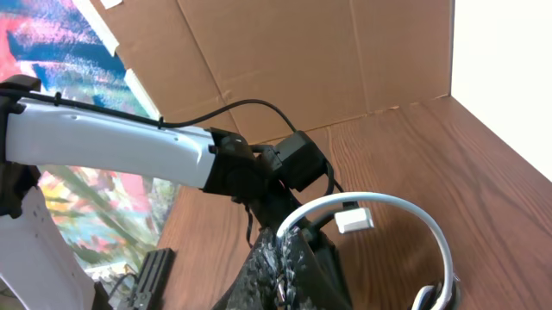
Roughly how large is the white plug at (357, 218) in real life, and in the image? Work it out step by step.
True size: about 4.1 cm
Opposite edges: (336, 223), (371, 216)
Size in pixels = sqrt((371 - 336)^2 + (223 - 216)^2) = 36 px
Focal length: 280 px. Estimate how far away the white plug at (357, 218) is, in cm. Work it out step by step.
Depth = focal length * true size / size in pixels = 280 * 4.1 / 36 = 31.9 cm
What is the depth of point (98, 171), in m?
1.00
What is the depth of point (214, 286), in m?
0.53
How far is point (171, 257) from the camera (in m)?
0.62
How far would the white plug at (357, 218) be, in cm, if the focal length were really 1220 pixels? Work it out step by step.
Depth = focal length * true size / size in pixels = 1220 * 4.1 / 36 = 138.9 cm
